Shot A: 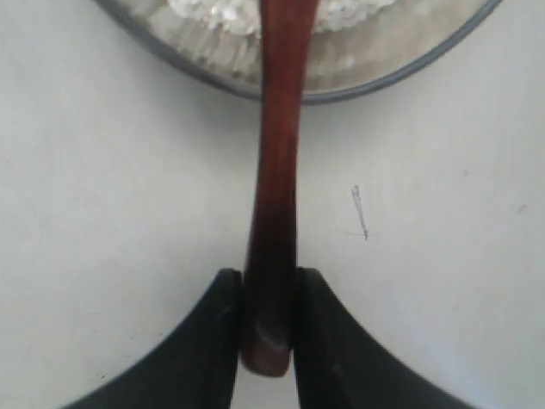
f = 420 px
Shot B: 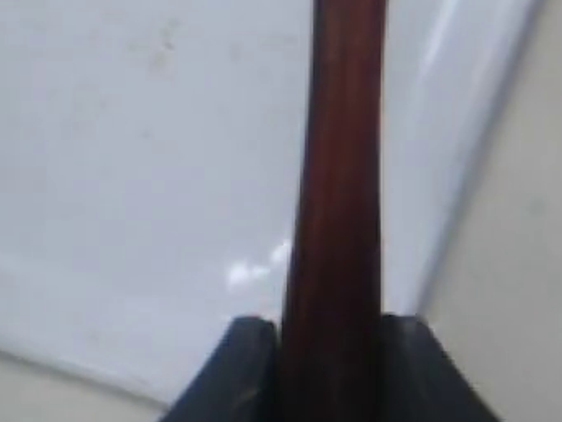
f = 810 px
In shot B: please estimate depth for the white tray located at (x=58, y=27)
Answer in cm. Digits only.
19
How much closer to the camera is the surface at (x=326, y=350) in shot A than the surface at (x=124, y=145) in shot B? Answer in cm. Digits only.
12
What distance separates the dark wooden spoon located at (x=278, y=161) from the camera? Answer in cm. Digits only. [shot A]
9
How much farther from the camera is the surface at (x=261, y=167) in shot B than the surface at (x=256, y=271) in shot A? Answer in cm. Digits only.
10
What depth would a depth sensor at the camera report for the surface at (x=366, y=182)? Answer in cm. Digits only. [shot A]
22
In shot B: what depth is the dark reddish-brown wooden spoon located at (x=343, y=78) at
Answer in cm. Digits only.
10
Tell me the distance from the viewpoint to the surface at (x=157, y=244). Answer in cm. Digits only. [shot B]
20
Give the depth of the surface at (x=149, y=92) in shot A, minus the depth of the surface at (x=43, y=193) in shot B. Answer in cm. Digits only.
-4
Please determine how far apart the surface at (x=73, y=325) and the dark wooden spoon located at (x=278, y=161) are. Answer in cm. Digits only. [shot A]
14
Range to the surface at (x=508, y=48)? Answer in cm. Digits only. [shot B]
19
